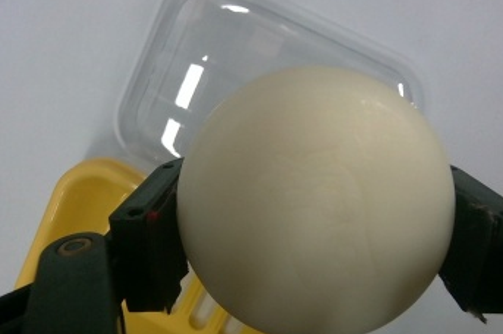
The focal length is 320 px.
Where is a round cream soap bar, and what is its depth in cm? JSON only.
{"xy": [317, 191], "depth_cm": 6.8}
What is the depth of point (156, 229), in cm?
7.1
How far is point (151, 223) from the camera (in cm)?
7.0
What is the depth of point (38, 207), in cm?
18.1
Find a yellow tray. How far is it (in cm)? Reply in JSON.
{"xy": [100, 182], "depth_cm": 14.6}
